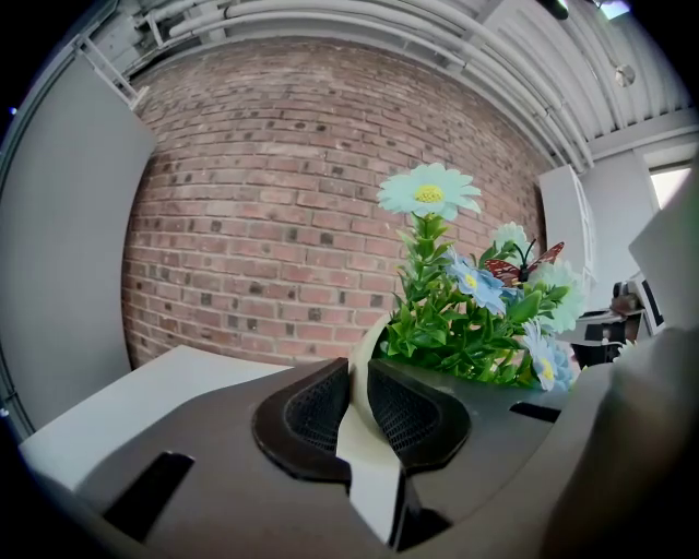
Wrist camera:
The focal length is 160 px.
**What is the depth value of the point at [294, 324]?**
47.9 cm

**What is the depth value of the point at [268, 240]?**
45.6 cm

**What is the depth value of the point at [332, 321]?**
50.1 cm

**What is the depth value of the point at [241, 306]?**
44.6 cm

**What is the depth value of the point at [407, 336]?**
11.4 cm

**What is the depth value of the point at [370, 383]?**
9.1 cm

